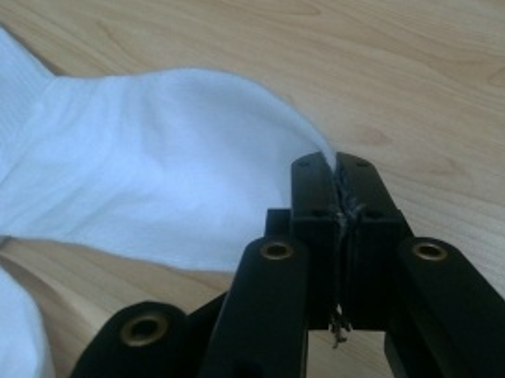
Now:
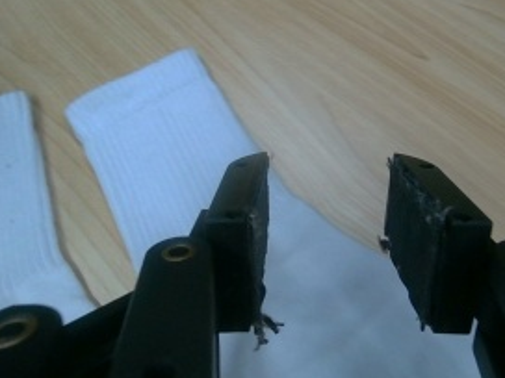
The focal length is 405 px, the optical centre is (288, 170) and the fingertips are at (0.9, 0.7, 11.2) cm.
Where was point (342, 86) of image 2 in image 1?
[116, 10]
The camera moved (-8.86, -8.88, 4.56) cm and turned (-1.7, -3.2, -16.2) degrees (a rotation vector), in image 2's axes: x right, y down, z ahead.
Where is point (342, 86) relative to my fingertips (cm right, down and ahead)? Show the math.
Match in image 1: (116, 10)
Lens distortion: small
With the camera's turn undone = (116, 10) rotated by (1.7, 3.2, 16.2) degrees = (192, -39)
Parallax in x = 192 − 342 = -150 px
Pixels from centre = 192 − 288 = -96 px
Depth = (focal length × move right − pixels from centre × move ahead) ÷ parallax = (405 × (-8.86) − (-96) × 4.56) ÷ (-150) = (-3588.3 − (-437.76)) ÷ (-150) = -3150.54 ÷ (-150) = 21.0 cm
Right of the camera = (x − centre x) × depth ÷ focal length = (342 − 288) × 21.0 ÷ 405 = 2.8 cm
Down from the camera = (y − centre y) × depth ÷ focal length = (86 − 170) × 21.0 ÷ 405 = -4.4 cm
Offset = (right, down, depth) − fingertips = (2.8, -4.4, 21.0) − (0.9, 0.7, 11.2) = (1.9, -5.1, 9.8) cm
Between the fingers? no
